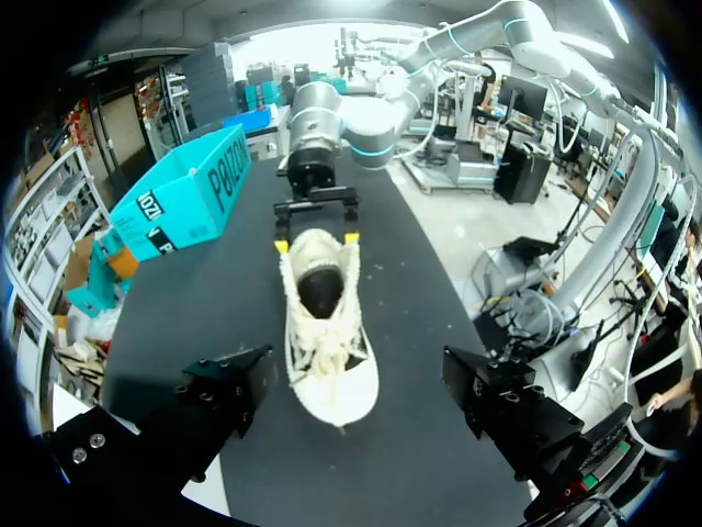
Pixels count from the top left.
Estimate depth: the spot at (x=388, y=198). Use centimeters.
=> 50.5 centimeters
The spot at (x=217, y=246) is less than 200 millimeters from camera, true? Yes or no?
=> No
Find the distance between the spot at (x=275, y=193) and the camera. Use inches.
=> 20.6 inches
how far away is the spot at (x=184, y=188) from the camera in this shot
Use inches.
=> 12.5 inches
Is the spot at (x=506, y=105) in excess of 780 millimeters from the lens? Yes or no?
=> Yes
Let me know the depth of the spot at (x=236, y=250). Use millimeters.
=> 393 millimeters
